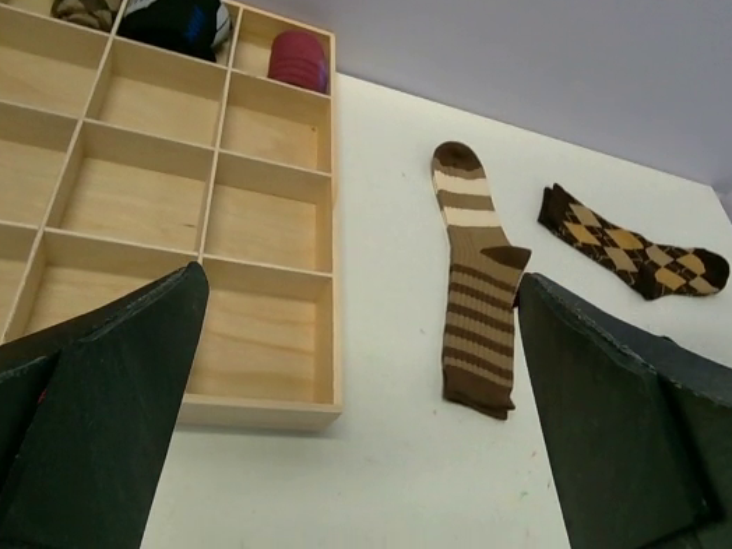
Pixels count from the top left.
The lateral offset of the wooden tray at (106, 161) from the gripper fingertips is 0.241 metres to the left.
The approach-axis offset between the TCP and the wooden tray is 0.260 metres.
